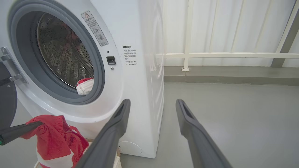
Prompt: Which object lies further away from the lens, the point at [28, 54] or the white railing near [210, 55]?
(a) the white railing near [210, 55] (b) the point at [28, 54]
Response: (a) the white railing near [210, 55]

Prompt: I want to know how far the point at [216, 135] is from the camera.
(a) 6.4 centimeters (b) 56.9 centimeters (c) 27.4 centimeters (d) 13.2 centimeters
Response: (b) 56.9 centimeters

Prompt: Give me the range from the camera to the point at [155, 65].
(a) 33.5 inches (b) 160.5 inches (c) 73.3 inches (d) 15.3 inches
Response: (d) 15.3 inches

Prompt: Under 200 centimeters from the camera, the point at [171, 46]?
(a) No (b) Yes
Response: (b) Yes

